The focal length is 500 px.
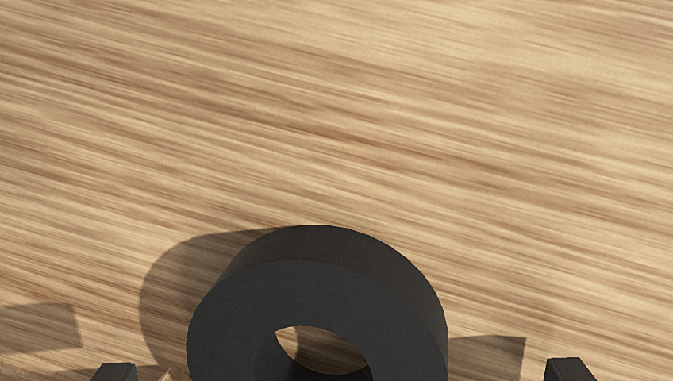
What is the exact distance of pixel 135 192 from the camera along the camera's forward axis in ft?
0.46

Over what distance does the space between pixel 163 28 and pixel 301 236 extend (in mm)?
61

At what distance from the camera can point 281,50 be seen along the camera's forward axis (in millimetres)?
118

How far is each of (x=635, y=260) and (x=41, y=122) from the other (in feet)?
0.52

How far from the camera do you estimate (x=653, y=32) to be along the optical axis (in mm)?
102

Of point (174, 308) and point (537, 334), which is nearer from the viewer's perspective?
point (537, 334)

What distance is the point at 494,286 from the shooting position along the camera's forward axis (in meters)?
0.13

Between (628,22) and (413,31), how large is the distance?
0.141 feet

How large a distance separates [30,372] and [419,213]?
0.494ft

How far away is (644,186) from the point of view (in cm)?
11.4

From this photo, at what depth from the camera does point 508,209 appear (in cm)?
12.2

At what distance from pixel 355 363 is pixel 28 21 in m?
0.13

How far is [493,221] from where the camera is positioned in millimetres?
124

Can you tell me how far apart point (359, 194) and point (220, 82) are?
0.04 m

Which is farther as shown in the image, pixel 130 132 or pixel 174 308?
pixel 174 308

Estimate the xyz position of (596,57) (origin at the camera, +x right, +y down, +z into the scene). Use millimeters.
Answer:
(55, -28, 106)

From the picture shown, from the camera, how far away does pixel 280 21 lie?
0.12m

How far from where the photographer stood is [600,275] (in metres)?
0.12

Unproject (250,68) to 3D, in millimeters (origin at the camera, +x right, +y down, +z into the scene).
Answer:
(-21, -29, 121)

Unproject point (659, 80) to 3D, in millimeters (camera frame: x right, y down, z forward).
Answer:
(67, -23, 105)

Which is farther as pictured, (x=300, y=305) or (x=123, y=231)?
(x=123, y=231)
